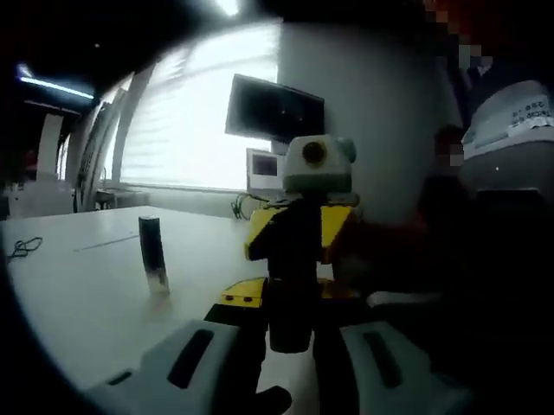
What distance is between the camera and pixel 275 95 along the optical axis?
92.3cm

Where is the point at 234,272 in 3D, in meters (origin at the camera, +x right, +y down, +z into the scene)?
(-0.099, 0.148, 0.341)

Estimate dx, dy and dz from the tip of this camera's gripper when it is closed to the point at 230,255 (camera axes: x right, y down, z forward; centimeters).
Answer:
(-12.9, 9.0, 30.8)

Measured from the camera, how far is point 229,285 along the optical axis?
0.291 meters

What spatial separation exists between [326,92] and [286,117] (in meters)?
0.425

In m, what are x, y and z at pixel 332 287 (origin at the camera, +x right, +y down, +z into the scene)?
(0.028, 0.050, 0.092)

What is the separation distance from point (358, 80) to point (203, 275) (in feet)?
4.677

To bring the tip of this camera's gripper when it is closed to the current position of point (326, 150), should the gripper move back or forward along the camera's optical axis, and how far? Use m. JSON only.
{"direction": "forward", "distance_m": 0.068}

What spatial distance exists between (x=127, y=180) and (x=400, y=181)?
8.795 feet

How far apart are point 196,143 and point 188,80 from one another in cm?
76.6

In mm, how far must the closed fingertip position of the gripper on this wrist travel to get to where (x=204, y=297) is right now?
198

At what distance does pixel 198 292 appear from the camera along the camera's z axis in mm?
252

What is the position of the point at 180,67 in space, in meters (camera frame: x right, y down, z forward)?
(-1.155, -1.492, 1.408)

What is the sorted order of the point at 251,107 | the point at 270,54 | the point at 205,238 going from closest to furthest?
1. the point at 205,238
2. the point at 251,107
3. the point at 270,54

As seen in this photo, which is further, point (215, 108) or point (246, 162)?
point (215, 108)

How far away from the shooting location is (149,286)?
21.2 centimetres

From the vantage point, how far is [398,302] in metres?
0.302

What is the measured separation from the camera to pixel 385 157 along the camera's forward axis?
3.375 feet

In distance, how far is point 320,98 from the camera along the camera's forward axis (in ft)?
3.458

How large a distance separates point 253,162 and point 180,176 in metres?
0.860

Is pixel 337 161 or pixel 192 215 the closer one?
pixel 337 161

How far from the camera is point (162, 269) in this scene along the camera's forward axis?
0.718ft

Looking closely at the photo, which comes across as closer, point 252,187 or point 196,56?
point 252,187

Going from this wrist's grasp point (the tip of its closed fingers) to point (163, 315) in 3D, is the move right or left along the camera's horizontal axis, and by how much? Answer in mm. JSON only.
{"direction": "left", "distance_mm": 163}

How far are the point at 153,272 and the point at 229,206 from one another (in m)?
1.132

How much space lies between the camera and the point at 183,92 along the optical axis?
1.392 m

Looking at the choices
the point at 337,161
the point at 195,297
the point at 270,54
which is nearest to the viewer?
the point at 337,161
